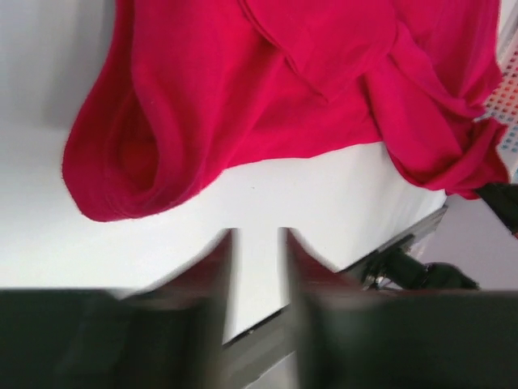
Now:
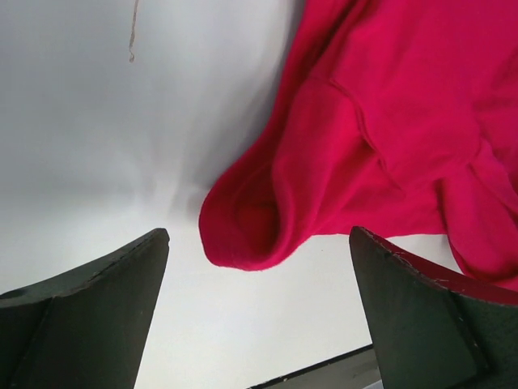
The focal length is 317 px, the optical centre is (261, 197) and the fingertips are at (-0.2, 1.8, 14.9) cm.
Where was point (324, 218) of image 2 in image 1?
[233, 142]
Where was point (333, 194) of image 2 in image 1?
[236, 111]
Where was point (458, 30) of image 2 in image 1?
out of view
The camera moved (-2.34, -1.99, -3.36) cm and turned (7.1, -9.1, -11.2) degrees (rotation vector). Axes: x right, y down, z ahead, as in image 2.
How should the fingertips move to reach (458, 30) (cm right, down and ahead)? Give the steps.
Match in image 1: out of view, so can't triangulate
Estimated depth ≈ 20.3 cm
Right of the camera ≈ 12.8 cm
Down from the camera ≈ -10.8 cm
From the fingertips = (right, down, depth) - fingertips = (12.8, -10.8, 20.3) - (-0.2, 1.8, 14.9) = (13.0, -12.6, 5.4) cm
Would closing now pinch that exact spot? no
